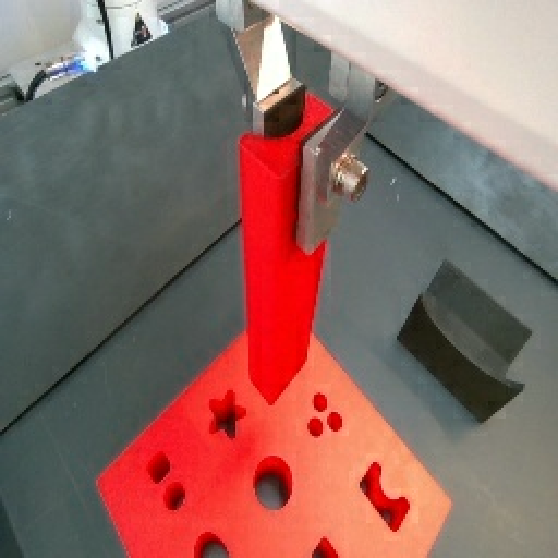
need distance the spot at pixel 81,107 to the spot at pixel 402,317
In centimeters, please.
43.2 cm

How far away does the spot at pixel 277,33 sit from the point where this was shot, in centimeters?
11.0 cm

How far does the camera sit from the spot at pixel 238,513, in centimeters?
29.4 cm

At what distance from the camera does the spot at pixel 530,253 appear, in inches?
19.9 in

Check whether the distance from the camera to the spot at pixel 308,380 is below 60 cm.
Yes

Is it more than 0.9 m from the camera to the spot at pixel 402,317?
No

